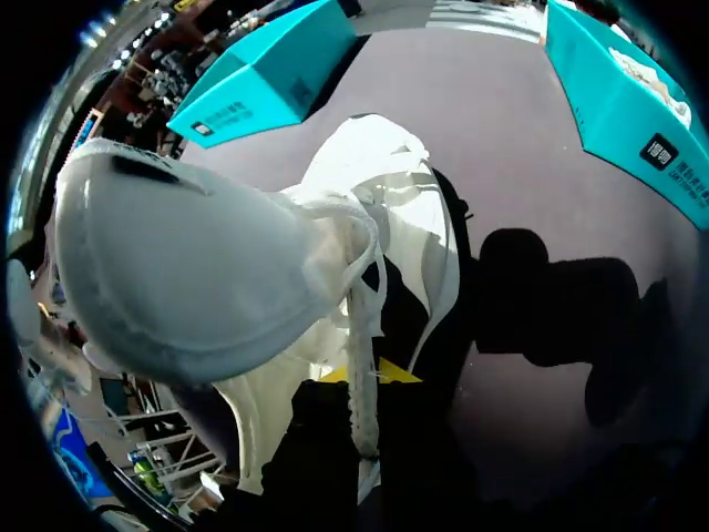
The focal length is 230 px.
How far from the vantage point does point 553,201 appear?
0.179 meters

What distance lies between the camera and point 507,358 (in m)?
0.175

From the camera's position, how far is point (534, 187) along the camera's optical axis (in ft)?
0.616

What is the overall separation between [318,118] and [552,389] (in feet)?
1.512

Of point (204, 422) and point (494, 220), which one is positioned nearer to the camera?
point (494, 220)

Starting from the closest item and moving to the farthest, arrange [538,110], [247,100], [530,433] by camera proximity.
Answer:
[530,433], [538,110], [247,100]

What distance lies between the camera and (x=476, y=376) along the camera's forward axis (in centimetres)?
18.3

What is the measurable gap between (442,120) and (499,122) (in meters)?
0.072

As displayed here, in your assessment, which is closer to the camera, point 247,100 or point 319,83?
point 247,100

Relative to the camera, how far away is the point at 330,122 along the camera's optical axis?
11.40 inches

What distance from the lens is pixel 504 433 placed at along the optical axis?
0.160 metres

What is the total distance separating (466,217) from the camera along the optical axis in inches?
8.24

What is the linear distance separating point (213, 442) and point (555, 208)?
0.647 meters

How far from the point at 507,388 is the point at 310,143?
38.4 centimetres

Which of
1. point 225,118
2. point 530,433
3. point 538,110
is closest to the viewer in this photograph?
point 530,433

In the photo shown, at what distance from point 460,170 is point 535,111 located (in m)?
0.162

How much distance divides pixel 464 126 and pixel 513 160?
0.071 metres

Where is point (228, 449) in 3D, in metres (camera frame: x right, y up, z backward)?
(-0.254, -0.317, -0.269)

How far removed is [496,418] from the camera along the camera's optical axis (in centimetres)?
16.7

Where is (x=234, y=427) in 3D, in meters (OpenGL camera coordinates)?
(-0.220, -0.250, -0.269)

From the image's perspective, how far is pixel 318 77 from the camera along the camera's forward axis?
0.290 m

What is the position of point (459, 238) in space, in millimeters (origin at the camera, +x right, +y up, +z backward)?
(85, 32, -209)

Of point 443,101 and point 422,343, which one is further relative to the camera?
point 443,101
